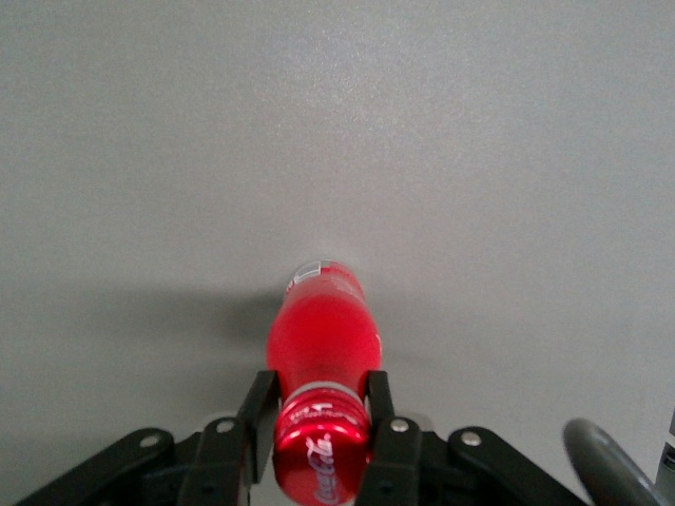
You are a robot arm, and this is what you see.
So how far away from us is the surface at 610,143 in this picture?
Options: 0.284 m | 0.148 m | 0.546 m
0.284 m
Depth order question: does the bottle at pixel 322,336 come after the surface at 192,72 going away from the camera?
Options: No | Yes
No
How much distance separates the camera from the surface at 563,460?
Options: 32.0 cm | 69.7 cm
32.0 cm
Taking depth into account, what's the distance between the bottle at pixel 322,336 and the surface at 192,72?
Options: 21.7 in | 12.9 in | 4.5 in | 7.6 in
7.6 in
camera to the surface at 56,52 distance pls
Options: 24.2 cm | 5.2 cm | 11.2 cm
24.2 cm
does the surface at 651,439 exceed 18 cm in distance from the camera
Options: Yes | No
Yes
